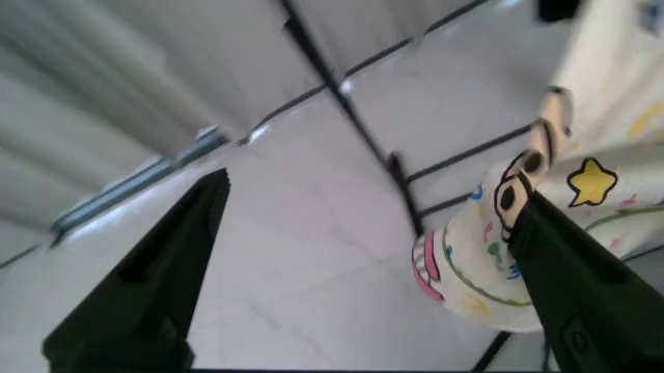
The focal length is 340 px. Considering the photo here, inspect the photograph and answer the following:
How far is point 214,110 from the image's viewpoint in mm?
1524

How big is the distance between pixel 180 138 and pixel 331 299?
112.4cm

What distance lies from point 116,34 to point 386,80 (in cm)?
105.1

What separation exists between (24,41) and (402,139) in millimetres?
1403

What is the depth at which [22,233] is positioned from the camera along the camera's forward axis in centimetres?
192.2

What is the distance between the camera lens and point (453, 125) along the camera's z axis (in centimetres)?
122.9

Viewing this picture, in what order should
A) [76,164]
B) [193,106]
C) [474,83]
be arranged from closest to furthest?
[474,83], [193,106], [76,164]

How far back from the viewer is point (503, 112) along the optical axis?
1.16 m

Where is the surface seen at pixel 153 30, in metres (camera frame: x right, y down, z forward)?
(-0.658, -0.589, 1.242)

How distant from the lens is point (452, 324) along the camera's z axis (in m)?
0.93

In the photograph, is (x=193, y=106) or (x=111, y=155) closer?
(x=193, y=106)

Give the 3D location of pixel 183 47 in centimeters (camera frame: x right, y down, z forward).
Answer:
(-58.5, -56.4, 133.1)

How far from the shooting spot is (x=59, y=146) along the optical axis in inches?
63.67

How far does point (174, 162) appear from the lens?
69.19 inches

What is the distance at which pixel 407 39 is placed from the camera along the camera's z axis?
1.50 m

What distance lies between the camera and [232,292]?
1.31 metres

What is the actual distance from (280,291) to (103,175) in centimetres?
129.2

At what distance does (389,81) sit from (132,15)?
39.97 inches

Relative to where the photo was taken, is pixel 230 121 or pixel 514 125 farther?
pixel 230 121

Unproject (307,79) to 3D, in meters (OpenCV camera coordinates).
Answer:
(-0.104, -0.508, 1.563)

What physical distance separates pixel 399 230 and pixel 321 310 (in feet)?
1.22

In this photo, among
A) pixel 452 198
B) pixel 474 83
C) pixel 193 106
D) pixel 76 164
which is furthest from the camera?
pixel 76 164

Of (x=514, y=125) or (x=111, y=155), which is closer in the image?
(x=514, y=125)
